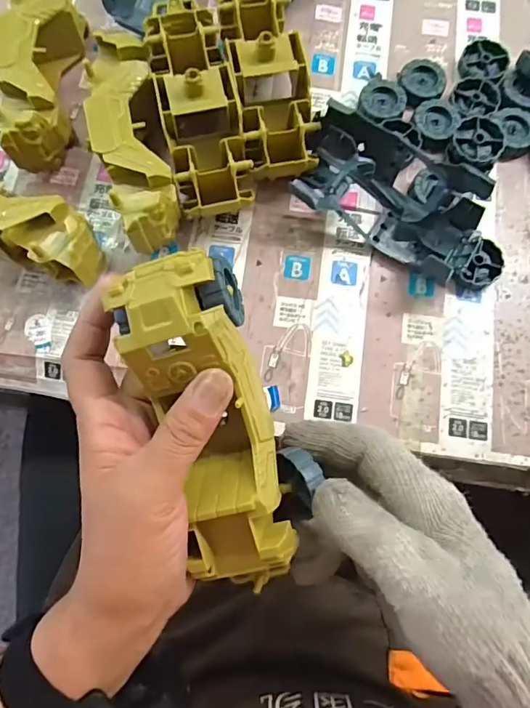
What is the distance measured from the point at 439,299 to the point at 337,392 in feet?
0.355

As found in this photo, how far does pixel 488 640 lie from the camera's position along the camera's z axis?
0.208m

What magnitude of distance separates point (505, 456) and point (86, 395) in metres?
0.280

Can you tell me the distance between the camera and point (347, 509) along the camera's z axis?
9.20 inches

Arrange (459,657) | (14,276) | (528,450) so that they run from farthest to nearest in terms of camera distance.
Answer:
(14,276) > (528,450) > (459,657)

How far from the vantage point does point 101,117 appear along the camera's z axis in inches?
13.16

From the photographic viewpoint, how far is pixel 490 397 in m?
0.343

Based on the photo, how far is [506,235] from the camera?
14.72 inches

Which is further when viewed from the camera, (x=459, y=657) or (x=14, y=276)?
(x=14, y=276)

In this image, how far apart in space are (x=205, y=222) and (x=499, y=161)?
0.818 ft

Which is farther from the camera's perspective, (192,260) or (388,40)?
(388,40)

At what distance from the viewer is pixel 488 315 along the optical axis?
36.0 centimetres

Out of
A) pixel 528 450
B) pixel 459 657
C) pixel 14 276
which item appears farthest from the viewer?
pixel 14 276

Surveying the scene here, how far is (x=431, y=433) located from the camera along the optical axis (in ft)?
1.103

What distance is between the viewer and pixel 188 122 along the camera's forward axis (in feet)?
1.291

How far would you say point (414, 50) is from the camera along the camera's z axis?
417 mm

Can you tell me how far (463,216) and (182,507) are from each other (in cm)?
28.0

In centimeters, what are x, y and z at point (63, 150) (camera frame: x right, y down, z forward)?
(-16.2, -16.3, 38.3)

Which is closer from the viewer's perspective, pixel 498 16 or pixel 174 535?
pixel 174 535

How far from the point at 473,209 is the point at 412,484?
0.688ft

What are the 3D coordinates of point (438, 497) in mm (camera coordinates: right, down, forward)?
(88, 72, 241)

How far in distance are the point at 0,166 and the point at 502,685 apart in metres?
0.484

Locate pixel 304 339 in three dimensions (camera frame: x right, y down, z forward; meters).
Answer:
(0.029, -0.010, 0.352)
